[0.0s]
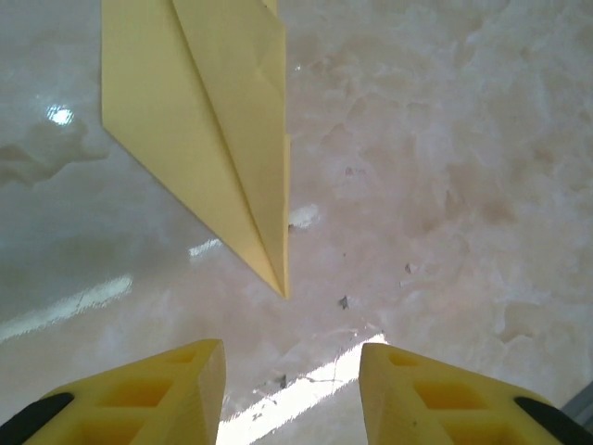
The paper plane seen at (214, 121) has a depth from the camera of twenty centimetres.
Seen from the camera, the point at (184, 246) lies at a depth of nineteen centimetres.
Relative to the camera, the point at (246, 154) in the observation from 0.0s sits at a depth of twenty centimetres.
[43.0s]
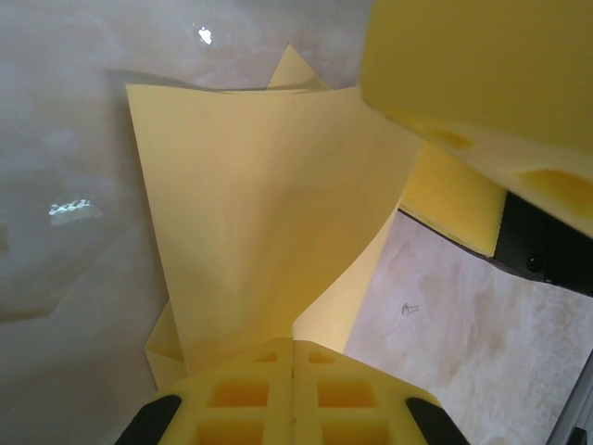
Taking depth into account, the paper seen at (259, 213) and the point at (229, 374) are five centimetres apart.
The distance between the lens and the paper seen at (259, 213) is ten centimetres.
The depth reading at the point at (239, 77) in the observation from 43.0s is ten centimetres.
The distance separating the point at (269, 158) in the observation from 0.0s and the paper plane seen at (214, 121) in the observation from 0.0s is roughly four centimetres.
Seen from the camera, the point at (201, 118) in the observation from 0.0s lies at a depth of twenty centimetres.
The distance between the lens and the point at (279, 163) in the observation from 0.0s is twenty-one centimetres.
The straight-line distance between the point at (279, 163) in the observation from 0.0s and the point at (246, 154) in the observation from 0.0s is two centimetres.
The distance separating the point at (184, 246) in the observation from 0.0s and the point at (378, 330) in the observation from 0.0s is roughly twelve centimetres.
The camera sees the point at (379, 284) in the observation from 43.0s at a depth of fifteen centimetres.
